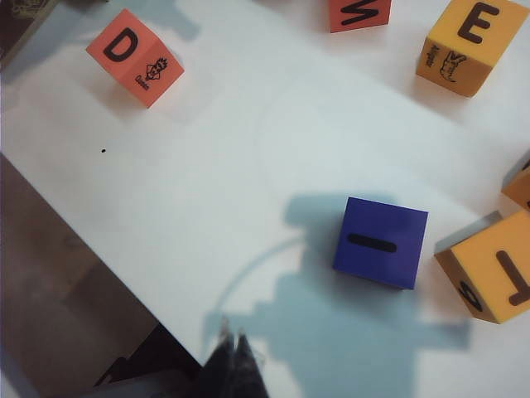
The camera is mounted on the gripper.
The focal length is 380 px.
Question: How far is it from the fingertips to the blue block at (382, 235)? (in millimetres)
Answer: 170 mm

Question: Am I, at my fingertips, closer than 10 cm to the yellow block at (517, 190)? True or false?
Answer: false

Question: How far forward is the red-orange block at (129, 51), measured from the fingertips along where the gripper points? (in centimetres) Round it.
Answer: 27 cm

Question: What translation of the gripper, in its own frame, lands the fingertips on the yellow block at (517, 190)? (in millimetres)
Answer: 178 mm right, then 51 mm down, then 169 mm forward

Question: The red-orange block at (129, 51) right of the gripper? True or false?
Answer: false

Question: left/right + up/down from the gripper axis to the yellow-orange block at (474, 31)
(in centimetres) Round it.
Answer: 15 cm right, then 4 cm up

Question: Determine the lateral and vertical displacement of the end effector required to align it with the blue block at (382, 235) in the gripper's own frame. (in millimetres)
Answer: 79 mm right, then 67 mm down

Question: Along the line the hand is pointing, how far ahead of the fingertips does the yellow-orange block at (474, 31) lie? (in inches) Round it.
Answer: 9 in

